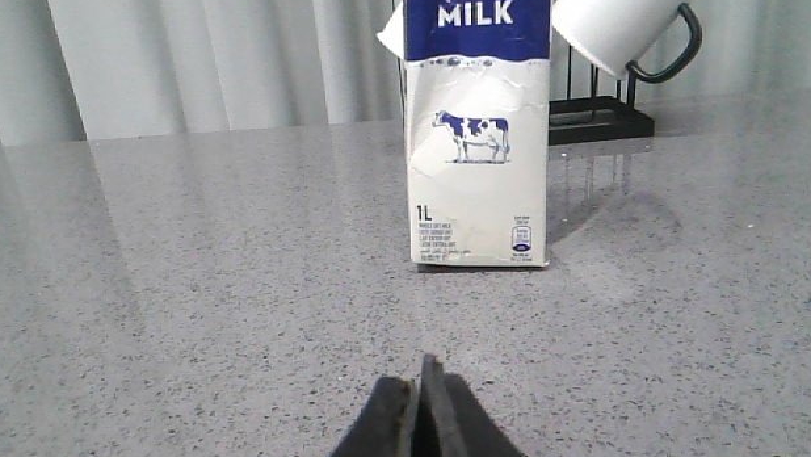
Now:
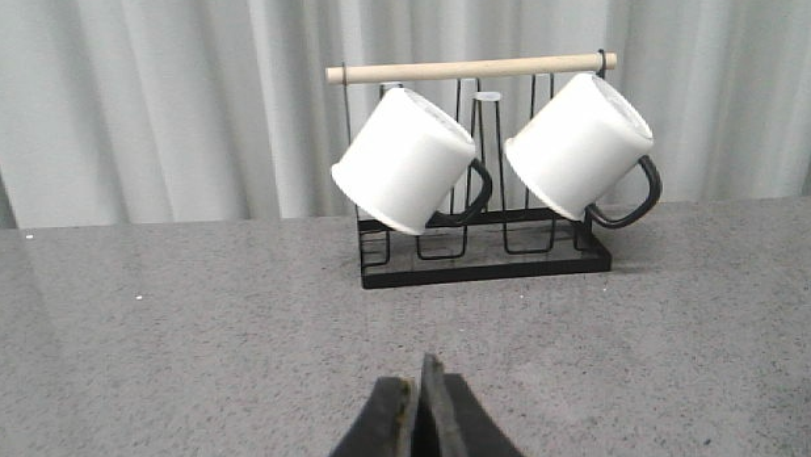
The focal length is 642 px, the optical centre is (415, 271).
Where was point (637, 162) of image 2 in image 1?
[678, 10]
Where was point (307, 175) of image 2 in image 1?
[354, 78]
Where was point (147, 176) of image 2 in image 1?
[204, 86]
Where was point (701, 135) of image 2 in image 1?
[745, 23]
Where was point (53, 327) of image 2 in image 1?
[122, 192]
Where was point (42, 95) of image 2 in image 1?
[108, 5]
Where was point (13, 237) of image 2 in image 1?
[83, 148]
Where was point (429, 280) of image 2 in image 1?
hidden
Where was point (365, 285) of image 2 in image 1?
hidden
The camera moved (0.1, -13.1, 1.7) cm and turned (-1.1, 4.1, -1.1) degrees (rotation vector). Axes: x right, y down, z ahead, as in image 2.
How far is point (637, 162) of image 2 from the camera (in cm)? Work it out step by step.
Same point in image 1: (678, 10)
Lens distortion: small
Without the rotation = (678, 10) rotated by (1.1, -4.1, 1.1) degrees = (633, 7)
Disparity in y = 7 - 162 = -155 px
Pixels from centre = 7 - 271 = -264 px
Depth = (focal length * move down - pixels from centre * move ahead) / disparity = (642 * (-13.1) - (-264) * 1.7) / (-155) = (-8410.2 - (-448.8)) / (-155) = -7961.4 / (-155) = 51.4 cm
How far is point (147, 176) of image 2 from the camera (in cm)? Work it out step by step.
Same point in image 1: (204, 86)
Lens distortion: small
Without the rotation = (204, 86) rotated by (1.1, -4.1, 1.1) degrees = (154, 63)
Disparity in y = 63 - 176 = -113 px
Pixels from centre = 63 - 271 = -208 px
Depth = (focal length * move down - pixels from centre * move ahead) / disparity = (642 * (-13.1) - (-208) * 1.7) / (-113) = (-8410.2 - (-353.6)) / (-113) = -8056.6 / (-113) = 71.3 cm
